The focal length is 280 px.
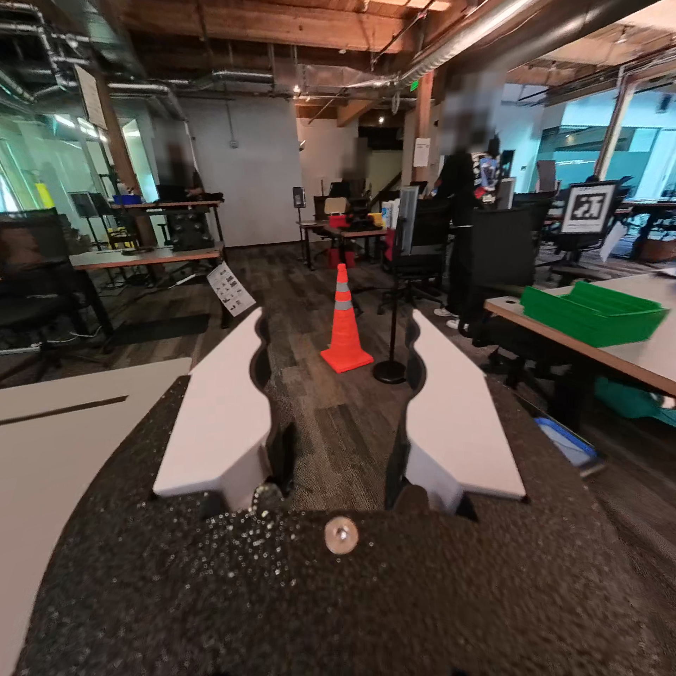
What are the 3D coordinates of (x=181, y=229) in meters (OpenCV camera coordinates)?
(-1.340, -0.931, 2.422)

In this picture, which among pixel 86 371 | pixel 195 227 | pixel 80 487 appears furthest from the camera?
pixel 195 227

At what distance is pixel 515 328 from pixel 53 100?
6659mm

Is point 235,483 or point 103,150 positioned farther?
point 103,150

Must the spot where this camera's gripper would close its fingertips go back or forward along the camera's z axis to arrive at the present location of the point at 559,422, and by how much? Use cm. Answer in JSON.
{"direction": "forward", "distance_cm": 79.9}

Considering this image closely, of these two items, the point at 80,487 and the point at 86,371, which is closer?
the point at 80,487

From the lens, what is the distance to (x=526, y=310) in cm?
100.2

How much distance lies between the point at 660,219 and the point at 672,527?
5.557 metres

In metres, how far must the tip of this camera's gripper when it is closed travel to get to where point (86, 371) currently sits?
2.644

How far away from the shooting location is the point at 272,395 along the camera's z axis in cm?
174.9

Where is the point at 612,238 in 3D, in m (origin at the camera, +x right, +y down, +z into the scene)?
(3.509, -1.272, 3.626)

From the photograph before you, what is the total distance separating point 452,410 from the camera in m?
0.079

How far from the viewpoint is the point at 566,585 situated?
4.6cm

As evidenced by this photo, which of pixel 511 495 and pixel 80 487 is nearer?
pixel 511 495

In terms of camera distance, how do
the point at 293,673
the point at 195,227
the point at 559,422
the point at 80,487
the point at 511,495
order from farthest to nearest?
the point at 195,227 > the point at 559,422 > the point at 80,487 > the point at 511,495 > the point at 293,673

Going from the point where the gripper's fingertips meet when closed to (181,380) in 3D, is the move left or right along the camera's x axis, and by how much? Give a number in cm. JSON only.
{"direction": "left", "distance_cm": 4.9}

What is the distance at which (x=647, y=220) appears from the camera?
4136 mm

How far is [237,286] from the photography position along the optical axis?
2.503 metres

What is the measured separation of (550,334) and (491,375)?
2.691 feet

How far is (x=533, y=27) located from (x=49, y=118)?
6.681 metres

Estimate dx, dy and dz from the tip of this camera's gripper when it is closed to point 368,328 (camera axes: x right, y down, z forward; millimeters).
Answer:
(273, -68, 2388)

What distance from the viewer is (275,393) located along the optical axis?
69.27 inches

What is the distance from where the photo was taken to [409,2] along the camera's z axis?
333.6 centimetres

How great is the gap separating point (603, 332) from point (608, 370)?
0.451ft

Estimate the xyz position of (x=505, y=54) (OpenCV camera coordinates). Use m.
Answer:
(2.118, -3.591, 3.596)

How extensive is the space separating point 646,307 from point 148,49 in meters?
6.572

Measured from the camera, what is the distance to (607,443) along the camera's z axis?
52.65 inches
